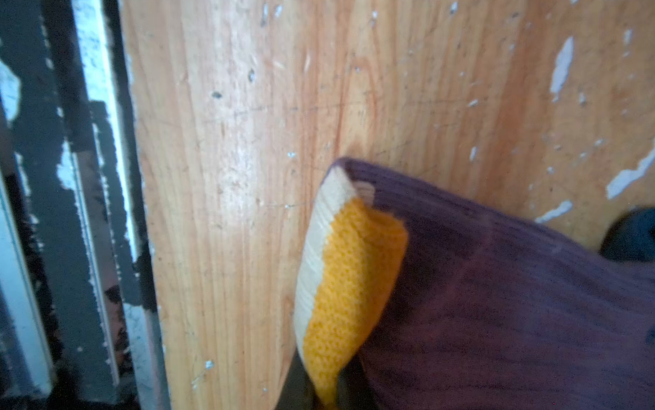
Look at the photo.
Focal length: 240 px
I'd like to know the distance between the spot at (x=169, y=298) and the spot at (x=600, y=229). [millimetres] Roughly 167 mm in a straight line.
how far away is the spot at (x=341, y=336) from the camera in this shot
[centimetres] I'd say 6.7 cm.
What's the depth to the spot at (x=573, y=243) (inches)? Maybe 3.5 in.
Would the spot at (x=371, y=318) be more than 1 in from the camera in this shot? yes
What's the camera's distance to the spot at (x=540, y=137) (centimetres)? 8.2 cm from the camera.
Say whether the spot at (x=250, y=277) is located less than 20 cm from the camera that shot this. yes
